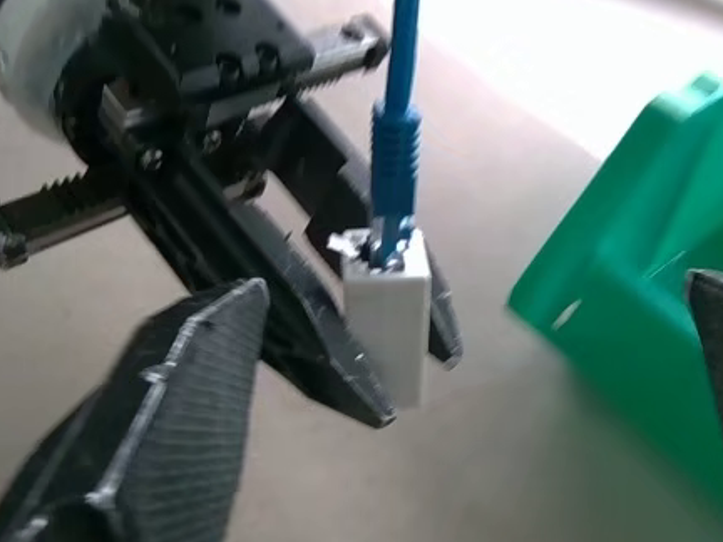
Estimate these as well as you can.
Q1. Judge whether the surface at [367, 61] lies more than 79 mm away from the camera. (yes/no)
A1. yes

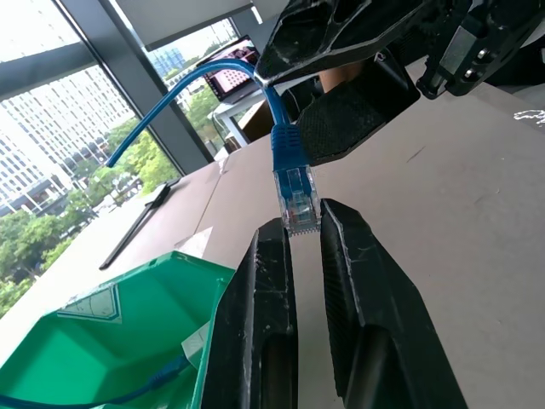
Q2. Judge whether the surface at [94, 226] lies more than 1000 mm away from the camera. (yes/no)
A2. no

